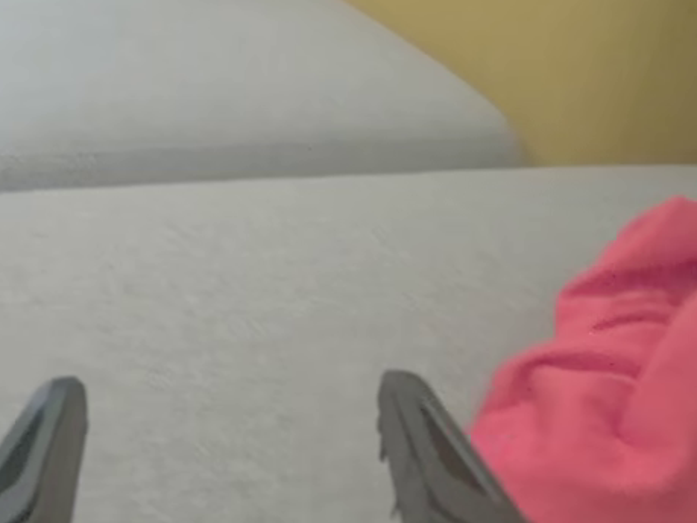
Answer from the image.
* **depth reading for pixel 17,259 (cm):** 33.6
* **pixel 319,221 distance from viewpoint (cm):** 40.6
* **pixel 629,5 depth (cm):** 69.4
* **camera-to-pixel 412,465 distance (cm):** 9.1
